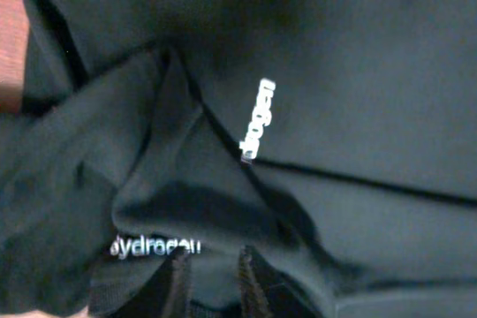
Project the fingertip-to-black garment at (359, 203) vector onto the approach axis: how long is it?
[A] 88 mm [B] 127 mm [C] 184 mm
A
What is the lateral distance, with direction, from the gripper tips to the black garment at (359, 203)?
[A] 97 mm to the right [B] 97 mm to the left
A
